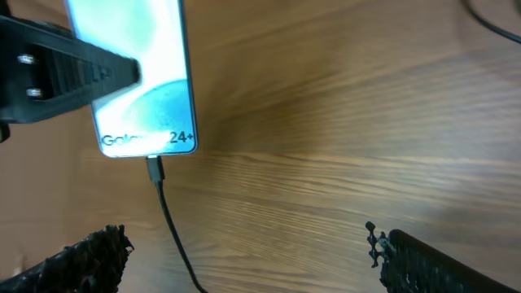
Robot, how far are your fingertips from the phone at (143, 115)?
144 mm
